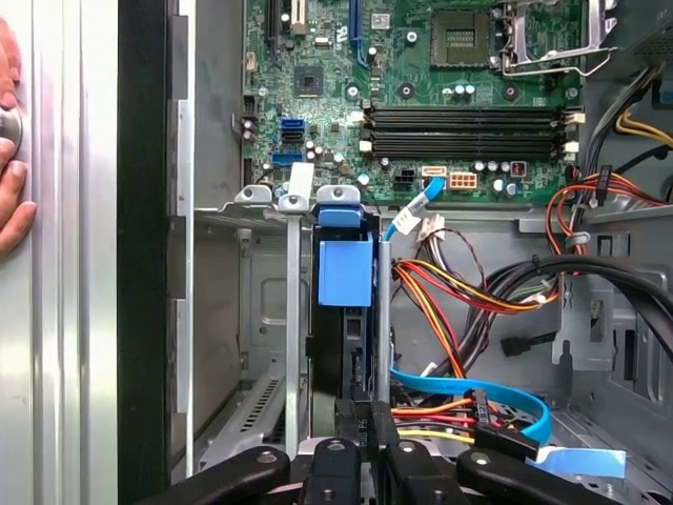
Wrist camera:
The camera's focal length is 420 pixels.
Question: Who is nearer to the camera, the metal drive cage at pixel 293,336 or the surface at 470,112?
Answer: The metal drive cage at pixel 293,336

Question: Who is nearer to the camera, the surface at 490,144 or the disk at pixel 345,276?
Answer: The disk at pixel 345,276

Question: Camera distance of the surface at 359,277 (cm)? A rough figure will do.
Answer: Approx. 17 cm

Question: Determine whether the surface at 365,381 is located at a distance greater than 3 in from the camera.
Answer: Yes

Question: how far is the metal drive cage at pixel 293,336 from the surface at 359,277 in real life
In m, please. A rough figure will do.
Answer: Approx. 0.04 m

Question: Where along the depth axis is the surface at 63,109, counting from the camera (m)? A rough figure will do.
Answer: Approx. 0.33 m

